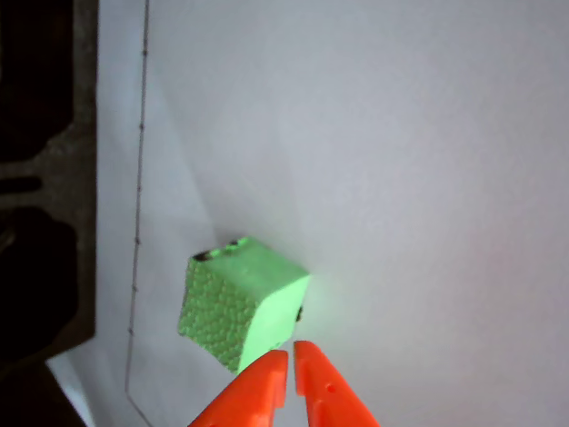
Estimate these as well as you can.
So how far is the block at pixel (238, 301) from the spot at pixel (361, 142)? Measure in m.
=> Approx. 0.065 meters.
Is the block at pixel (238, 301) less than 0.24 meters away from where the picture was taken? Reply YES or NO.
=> YES.
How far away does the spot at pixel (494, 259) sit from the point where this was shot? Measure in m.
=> Approx. 0.086 meters.
